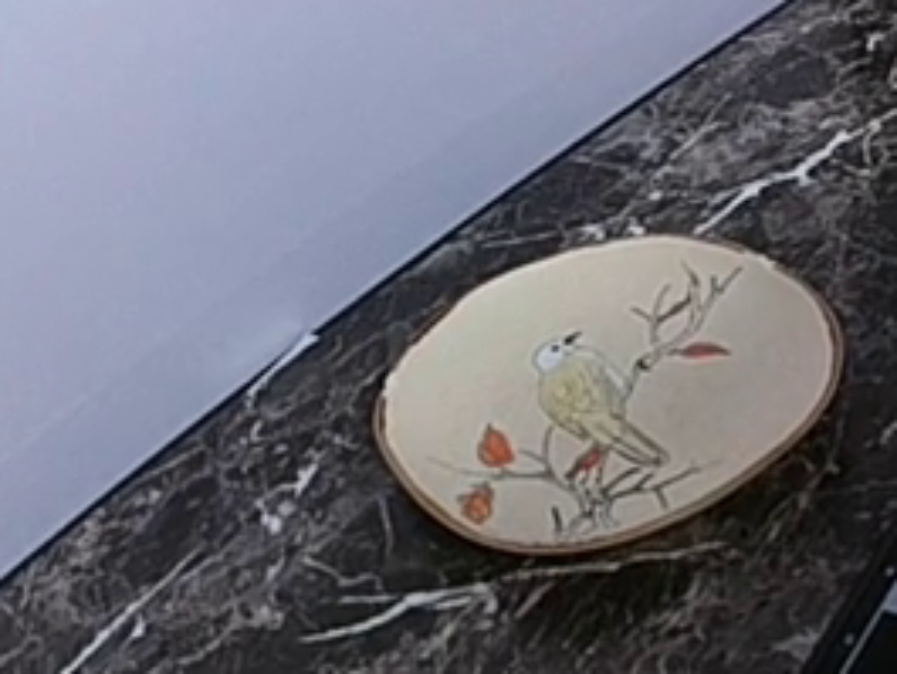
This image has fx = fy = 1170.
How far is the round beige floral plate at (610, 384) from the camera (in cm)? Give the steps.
Actual size ~ 19.4 cm
Edges: (396, 475), (824, 304)
Apparent size = sqrt((824 - 396)**2 + (475 - 304)**2) = 461 px
Depth = focal length * actual size / apparent size = 1170 * 19.4 / 461 = 49.2 cm
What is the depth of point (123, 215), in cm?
54.1
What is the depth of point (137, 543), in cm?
52.2
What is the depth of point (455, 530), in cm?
44.3
